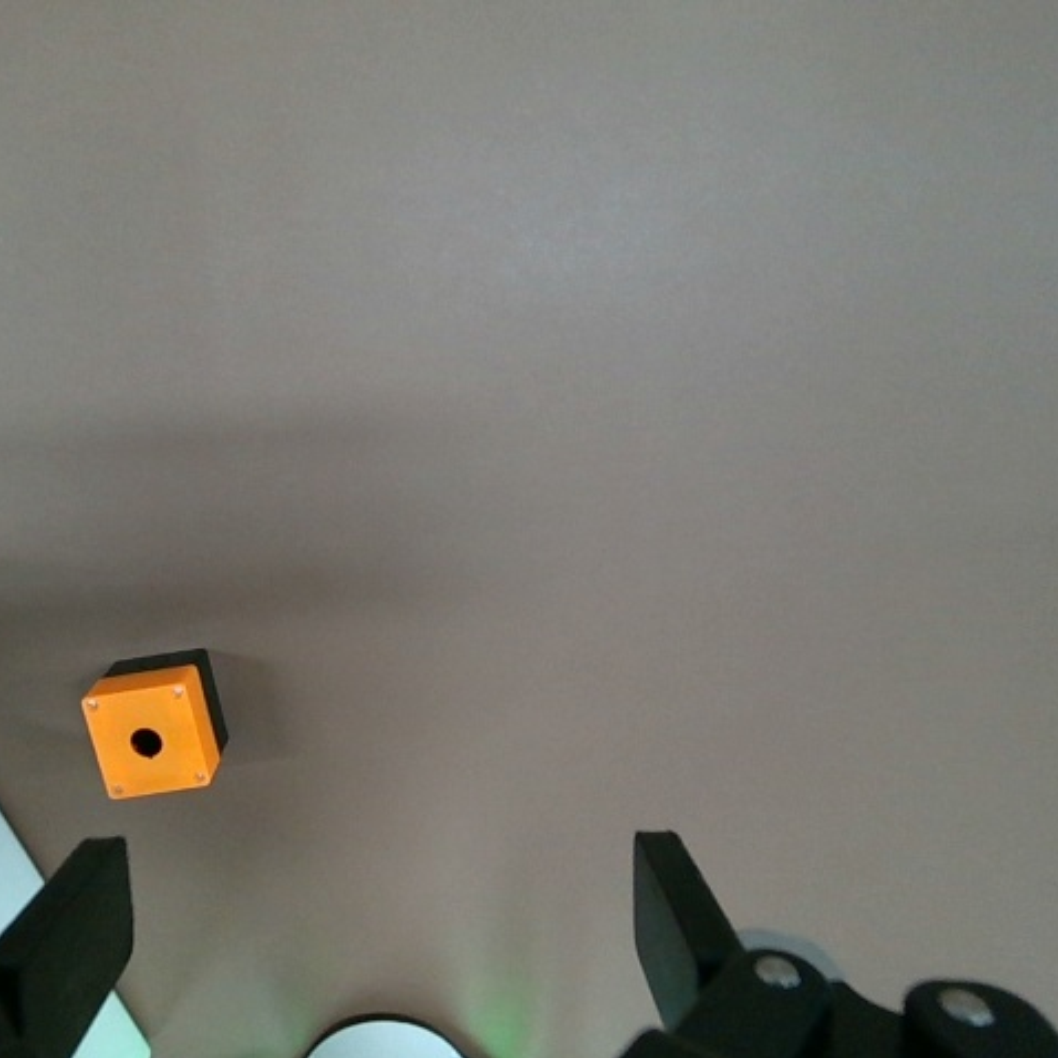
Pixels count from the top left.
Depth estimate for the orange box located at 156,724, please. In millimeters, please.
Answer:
Close to 573 millimeters.
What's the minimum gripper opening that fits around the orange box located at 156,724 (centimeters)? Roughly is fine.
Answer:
I'd put it at 9 centimeters.
